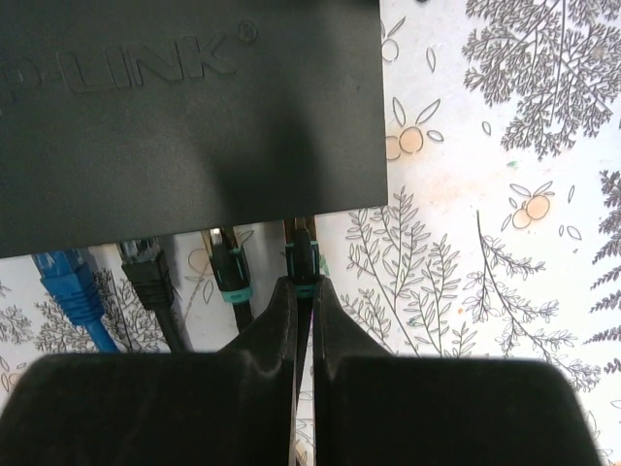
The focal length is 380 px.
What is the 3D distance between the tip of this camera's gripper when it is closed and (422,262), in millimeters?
49

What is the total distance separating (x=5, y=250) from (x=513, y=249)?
0.184 meters

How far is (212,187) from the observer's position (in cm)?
11.3

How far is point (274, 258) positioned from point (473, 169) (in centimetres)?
8.4

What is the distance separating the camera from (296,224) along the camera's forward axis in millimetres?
128

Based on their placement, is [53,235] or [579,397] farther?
[579,397]

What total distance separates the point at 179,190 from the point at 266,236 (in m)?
0.044

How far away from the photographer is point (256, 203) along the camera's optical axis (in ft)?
0.383

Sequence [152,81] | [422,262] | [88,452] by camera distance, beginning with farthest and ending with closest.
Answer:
[422,262] → [152,81] → [88,452]

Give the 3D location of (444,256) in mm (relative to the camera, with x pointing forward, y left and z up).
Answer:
(158, -56, -8)

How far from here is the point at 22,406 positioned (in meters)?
0.032

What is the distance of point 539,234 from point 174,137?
0.477ft

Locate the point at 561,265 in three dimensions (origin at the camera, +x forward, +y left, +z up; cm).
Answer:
(16.3, -10.8, -1.2)

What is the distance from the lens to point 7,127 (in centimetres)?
10.2

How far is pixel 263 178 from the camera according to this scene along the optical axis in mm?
114

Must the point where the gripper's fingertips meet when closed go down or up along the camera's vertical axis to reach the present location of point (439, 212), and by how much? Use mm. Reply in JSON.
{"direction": "up", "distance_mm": 29}

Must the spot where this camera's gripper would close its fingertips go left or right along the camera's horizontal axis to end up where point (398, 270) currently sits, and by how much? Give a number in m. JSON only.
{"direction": "right", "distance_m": 0.038}

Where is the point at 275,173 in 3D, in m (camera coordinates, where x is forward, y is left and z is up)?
(0.114, 0.011, 0.019)

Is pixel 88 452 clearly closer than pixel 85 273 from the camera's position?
Yes

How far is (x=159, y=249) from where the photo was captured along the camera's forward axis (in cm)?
13.8

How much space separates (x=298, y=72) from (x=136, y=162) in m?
0.052

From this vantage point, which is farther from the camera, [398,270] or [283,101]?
[398,270]

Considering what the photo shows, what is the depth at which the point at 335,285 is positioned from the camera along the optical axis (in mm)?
159

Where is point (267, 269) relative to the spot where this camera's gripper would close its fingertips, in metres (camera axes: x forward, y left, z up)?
(0.004, 0.016, 0.006)

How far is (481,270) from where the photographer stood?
0.161m

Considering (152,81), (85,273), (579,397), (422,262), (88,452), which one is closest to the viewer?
(88,452)

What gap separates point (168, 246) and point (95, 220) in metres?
0.035
